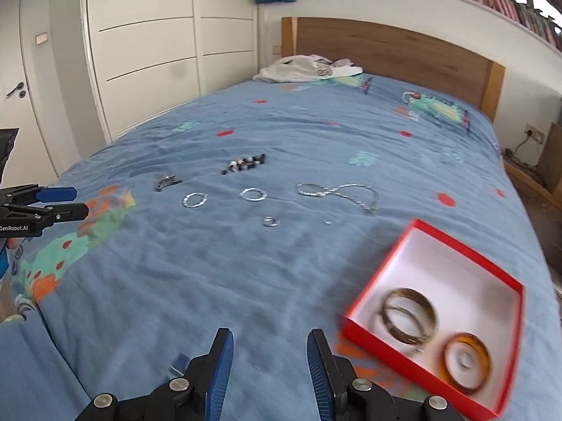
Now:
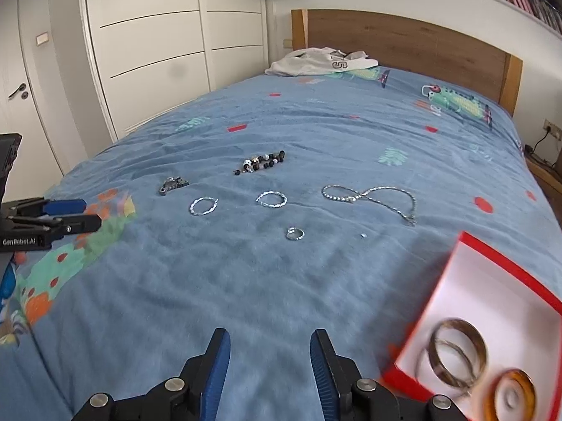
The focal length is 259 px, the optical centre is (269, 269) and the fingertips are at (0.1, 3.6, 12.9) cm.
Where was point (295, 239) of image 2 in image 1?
[271, 226]
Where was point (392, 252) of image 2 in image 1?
[352, 236]
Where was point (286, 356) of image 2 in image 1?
[260, 313]
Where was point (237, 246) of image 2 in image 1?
[222, 231]
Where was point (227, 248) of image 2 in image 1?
[214, 233]
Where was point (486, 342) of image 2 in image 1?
[436, 309]
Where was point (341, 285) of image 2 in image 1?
[306, 259]
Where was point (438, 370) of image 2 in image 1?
[389, 328]
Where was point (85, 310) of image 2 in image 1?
[92, 285]
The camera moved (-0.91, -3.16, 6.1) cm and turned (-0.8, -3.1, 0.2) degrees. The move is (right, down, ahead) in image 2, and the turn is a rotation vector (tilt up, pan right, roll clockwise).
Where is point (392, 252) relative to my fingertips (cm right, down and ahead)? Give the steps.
Match in image 1: (352, 236)
Lens distortion: too large to triangulate
Depth by eye ≈ 27.5 cm
Right of the camera ≈ 14.2 cm
Down from the camera ≈ -2.0 cm
Offset = (right, down, depth) - fingertips = (14.2, -2.0, 27.5) - (0.1, 3.6, 12.9) = (14.1, -5.6, 14.6) cm
Between the fingers? no
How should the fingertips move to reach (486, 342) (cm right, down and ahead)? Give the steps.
Match in image 1: (436, 309)
Lens distortion: too large to triangulate
Depth by eye ≈ 19.3 cm
Right of the camera ≈ 22.9 cm
Down from the camera ≈ 7.7 cm
Offset = (right, down, depth) - fingertips = (22.9, 7.7, 19.3) - (0.1, 3.6, 12.9) = (22.8, 4.1, 6.4) cm
Between the fingers? no
